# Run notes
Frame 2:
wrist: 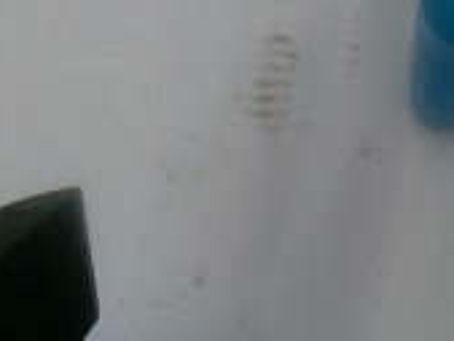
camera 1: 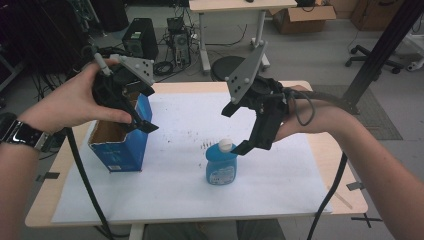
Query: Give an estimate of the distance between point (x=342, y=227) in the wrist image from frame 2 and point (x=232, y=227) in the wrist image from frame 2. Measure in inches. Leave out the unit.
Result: 3.0
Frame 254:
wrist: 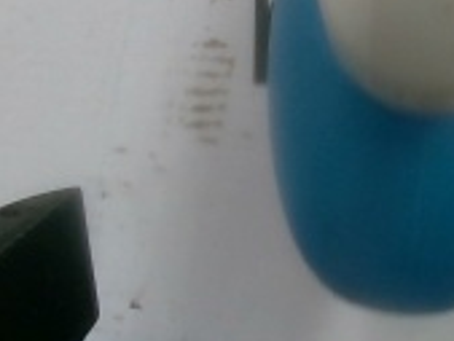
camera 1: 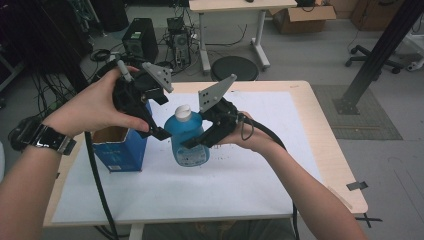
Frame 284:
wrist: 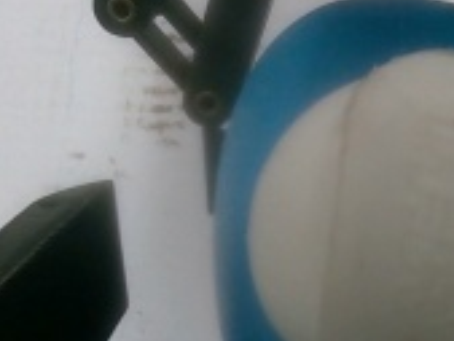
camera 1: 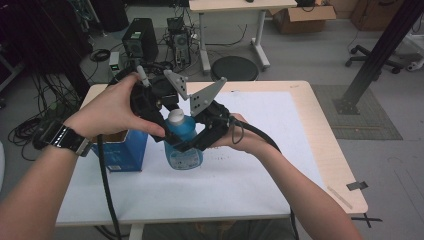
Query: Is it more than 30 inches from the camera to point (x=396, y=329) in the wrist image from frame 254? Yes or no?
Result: No.
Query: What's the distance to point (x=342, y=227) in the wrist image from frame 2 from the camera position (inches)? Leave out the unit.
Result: 15.1
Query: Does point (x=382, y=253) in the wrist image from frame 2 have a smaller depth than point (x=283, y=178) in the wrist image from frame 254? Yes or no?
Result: No.
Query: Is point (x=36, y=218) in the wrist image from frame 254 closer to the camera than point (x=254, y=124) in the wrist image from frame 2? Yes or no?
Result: Yes.
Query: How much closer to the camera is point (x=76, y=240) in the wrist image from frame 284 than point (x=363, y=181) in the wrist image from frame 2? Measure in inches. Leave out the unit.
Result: 11.3
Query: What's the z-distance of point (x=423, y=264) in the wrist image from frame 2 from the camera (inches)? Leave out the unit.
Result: 14.4
